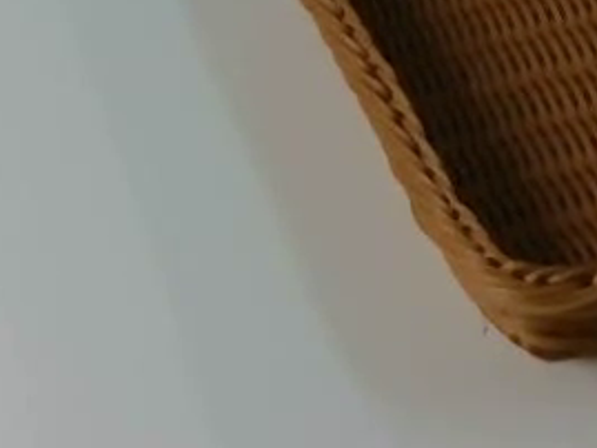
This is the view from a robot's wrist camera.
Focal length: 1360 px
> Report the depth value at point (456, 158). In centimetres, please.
Approx. 53.5 cm
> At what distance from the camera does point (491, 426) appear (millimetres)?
Approx. 463 mm
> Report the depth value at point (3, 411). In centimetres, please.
Approx. 46.6 cm
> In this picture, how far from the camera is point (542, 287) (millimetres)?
Approx. 443 mm
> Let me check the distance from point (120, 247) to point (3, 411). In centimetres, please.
Approx. 8.1 cm
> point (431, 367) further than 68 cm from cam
No
